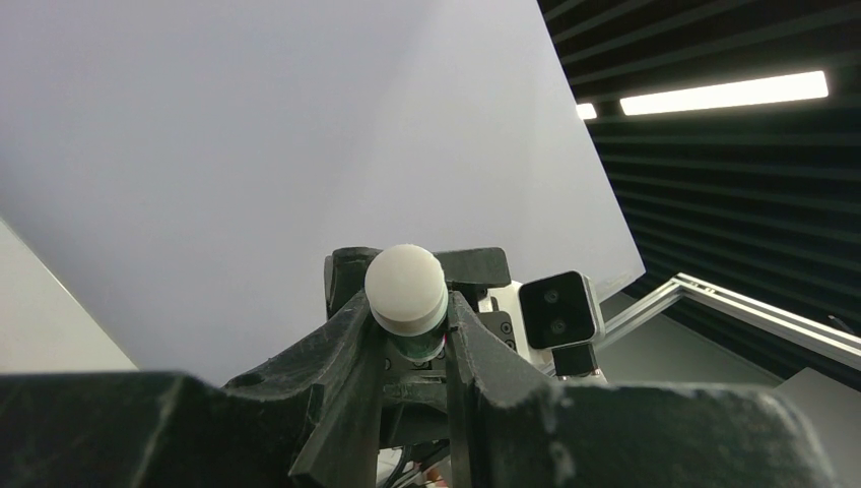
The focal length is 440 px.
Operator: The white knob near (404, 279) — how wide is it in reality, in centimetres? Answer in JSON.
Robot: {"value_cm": 1.8}
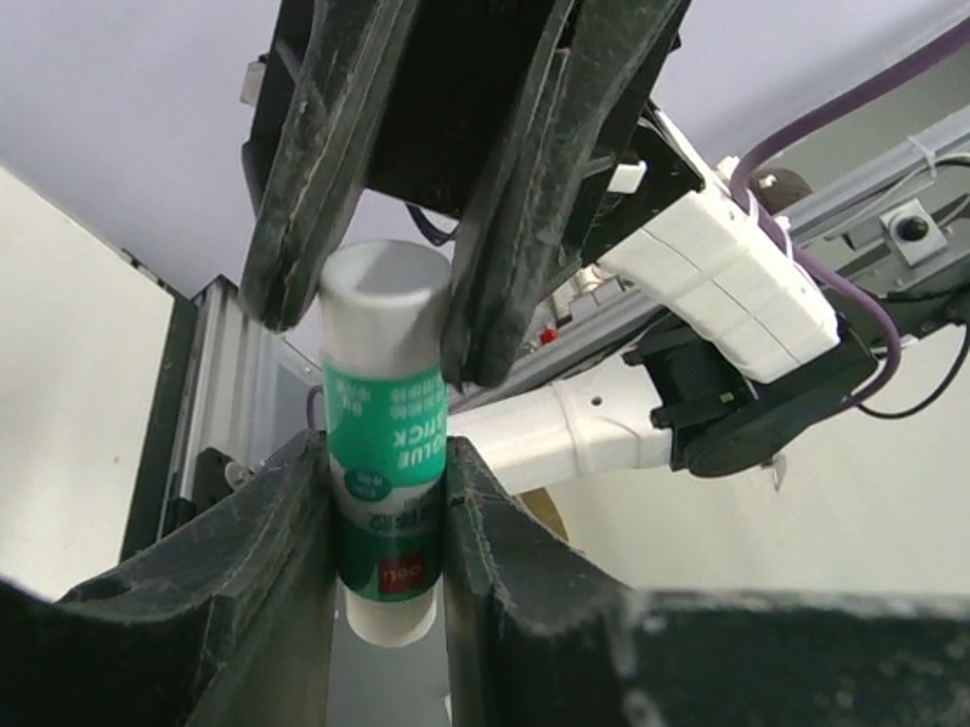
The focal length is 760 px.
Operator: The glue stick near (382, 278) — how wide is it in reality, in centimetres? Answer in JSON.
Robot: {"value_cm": 1.9}
